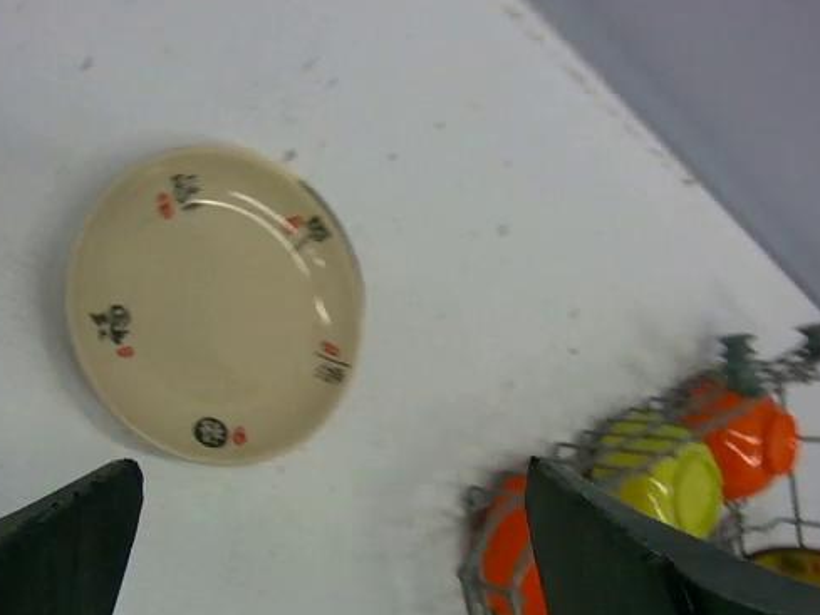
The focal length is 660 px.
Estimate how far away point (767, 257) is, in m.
0.642
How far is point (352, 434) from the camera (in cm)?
37.7
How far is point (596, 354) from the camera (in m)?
0.498
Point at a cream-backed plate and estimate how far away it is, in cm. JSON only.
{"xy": [215, 300], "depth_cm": 32.7}
